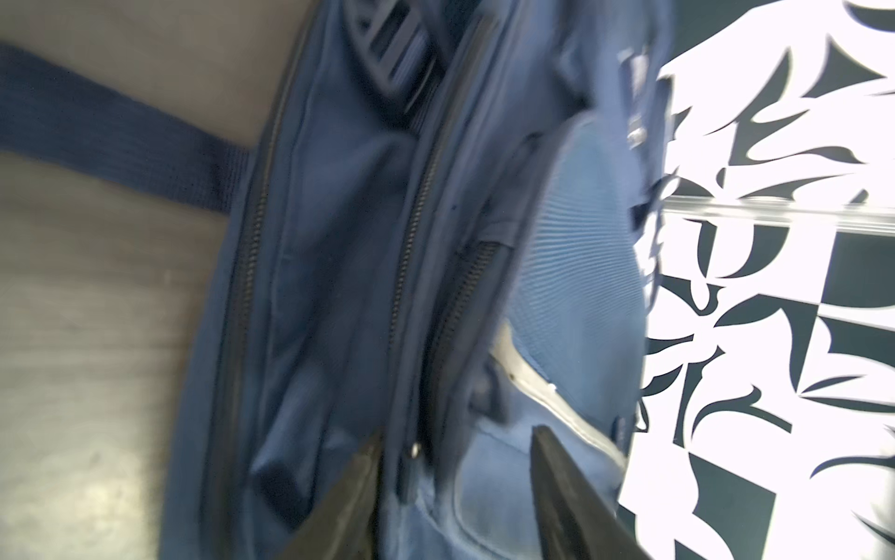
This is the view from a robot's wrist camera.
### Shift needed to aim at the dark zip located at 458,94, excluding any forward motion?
right by 0.1 cm; up by 9.0 cm

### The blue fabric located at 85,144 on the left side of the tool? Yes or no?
yes

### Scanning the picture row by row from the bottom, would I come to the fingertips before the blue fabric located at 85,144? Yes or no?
yes

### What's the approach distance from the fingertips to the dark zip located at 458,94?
3.9 cm

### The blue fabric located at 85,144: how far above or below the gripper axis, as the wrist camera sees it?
up by 7.8 cm

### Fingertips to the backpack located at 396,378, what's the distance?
3.1 cm

